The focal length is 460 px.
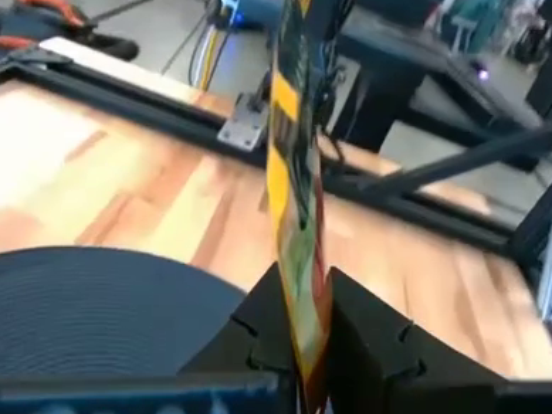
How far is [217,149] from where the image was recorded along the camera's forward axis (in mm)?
603

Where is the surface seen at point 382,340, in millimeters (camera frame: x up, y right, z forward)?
(-20, 16, 70)

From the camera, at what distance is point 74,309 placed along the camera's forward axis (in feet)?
1.13

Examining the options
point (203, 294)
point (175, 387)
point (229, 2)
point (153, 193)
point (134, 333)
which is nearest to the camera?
point (175, 387)

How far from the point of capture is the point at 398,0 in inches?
40.93

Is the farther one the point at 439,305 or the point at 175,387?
the point at 439,305

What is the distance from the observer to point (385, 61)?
853 millimetres

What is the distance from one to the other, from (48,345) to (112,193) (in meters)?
0.19

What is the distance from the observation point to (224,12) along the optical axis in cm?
93.3

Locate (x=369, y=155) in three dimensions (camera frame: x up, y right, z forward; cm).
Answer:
(8.4, 15.2, 74.7)

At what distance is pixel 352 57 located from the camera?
862 mm

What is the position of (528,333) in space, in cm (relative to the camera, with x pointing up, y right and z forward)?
(-14.0, 27.9, 50.9)

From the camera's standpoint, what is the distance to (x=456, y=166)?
0.57 metres

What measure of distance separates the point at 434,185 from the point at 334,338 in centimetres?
68.5

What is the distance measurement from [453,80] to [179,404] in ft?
3.44

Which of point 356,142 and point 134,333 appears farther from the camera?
point 356,142

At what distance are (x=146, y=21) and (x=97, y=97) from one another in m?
3.12

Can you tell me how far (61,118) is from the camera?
0.55 meters

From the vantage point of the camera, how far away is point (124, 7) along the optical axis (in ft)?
11.28

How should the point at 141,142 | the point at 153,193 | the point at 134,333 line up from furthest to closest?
the point at 141,142
the point at 153,193
the point at 134,333

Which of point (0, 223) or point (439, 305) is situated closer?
point (0, 223)

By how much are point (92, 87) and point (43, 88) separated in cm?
6.2

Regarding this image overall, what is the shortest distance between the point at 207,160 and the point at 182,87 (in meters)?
0.21
